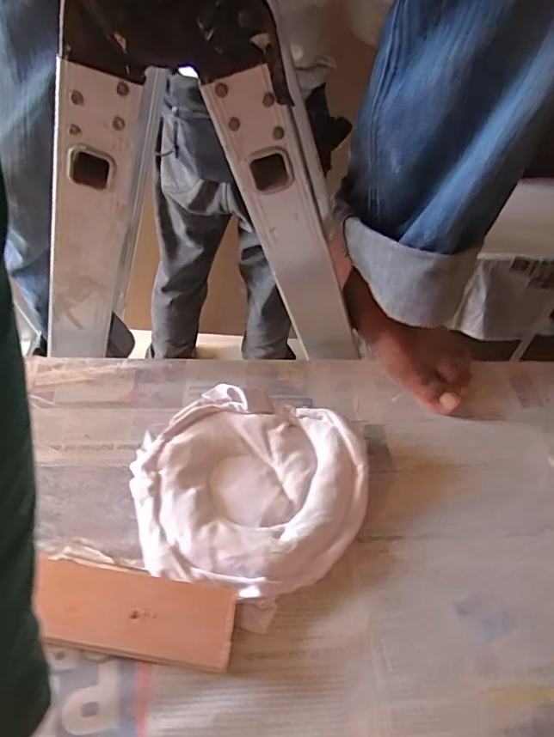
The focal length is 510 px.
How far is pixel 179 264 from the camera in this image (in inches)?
44.80

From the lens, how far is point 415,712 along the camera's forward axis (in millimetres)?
343

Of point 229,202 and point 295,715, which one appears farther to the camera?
point 229,202

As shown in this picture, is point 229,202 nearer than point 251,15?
No

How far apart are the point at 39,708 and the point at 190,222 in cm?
94.6

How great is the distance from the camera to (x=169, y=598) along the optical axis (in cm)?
36.6

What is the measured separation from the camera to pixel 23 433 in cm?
25.6

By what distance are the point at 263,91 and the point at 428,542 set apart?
0.38 m

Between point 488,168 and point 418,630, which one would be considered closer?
point 488,168

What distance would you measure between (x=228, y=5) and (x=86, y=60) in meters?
0.11

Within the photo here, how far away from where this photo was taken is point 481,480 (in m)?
0.48

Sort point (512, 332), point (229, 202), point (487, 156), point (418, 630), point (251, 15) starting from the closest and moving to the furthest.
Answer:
point (487, 156)
point (251, 15)
point (418, 630)
point (229, 202)
point (512, 332)

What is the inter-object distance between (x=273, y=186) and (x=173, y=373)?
0.22 meters

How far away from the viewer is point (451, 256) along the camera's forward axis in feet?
1.23

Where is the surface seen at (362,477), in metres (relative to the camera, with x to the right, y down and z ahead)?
(0.074, 0.094, 0.441)

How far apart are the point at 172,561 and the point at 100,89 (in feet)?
1.16

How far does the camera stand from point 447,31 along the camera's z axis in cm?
27.2

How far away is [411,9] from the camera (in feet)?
0.91

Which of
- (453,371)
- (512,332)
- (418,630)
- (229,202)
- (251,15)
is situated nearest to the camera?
(251,15)

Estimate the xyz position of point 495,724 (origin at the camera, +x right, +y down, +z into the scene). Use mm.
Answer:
(147, 240, 342)

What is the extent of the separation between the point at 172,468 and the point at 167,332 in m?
0.86

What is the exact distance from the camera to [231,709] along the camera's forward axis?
339 millimetres

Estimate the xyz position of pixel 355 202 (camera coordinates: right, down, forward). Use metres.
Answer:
(0.067, -0.142, 0.434)
